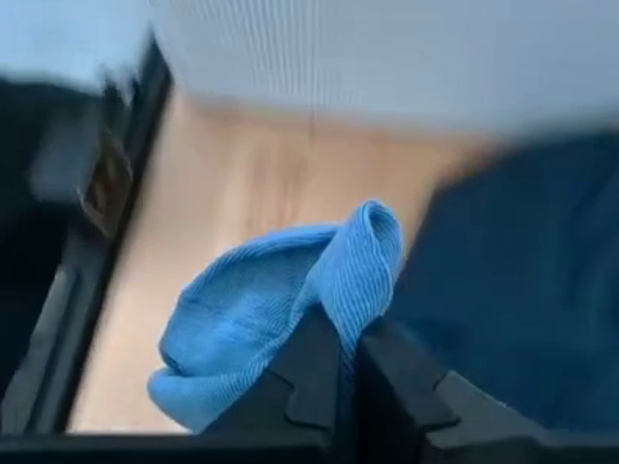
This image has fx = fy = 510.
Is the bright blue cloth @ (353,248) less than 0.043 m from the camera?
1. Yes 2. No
2

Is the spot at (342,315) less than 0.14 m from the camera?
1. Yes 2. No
1

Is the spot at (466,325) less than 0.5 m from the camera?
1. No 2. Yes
2

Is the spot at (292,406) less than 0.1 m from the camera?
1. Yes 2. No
1

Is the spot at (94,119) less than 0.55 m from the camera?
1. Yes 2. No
1

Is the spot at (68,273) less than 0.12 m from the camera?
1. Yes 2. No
2

